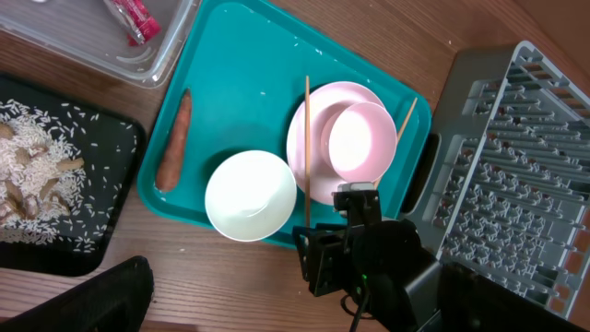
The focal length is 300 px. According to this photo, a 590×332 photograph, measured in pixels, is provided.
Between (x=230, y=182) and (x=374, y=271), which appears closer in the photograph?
(x=374, y=271)

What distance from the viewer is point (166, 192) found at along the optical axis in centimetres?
36.8

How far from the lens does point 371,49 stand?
0.47m

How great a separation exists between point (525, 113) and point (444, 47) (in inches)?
9.00

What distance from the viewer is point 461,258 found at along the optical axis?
0.62 metres

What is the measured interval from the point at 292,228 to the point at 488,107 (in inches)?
14.35

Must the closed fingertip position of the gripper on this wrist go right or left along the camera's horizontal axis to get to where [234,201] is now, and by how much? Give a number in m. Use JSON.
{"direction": "left", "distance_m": 0.081}

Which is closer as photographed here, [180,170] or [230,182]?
[180,170]

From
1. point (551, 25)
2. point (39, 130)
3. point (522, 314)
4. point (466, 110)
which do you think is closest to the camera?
point (522, 314)

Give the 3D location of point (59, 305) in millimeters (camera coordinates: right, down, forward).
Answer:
(-50, 29, 62)

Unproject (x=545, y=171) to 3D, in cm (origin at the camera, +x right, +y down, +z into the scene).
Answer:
(48.0, 0.9, 57.1)

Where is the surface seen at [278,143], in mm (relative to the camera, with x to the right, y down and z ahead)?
(-25, -34, 431)

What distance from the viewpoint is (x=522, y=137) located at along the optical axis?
542 millimetres

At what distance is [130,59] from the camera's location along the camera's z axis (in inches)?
13.32

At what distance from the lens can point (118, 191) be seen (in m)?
0.36

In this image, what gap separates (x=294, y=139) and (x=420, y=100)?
242 millimetres

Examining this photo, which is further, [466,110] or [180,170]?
[466,110]

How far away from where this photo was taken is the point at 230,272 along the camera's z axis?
1.443ft

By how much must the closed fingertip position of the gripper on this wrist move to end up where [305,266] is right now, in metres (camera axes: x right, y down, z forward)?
(0.012, 0.091, 0.280)

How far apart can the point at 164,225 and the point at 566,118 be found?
2.629 ft

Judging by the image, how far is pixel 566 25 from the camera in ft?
2.17

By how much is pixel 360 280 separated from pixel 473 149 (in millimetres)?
306

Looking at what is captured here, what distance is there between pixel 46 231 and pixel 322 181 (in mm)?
351

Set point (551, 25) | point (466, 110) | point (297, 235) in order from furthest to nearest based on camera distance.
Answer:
point (551, 25)
point (466, 110)
point (297, 235)

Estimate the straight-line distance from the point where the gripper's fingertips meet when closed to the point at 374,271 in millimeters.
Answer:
166

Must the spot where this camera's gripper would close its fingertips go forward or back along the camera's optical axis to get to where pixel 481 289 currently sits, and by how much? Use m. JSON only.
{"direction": "back", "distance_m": 0.021}

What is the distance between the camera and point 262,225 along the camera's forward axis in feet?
1.33
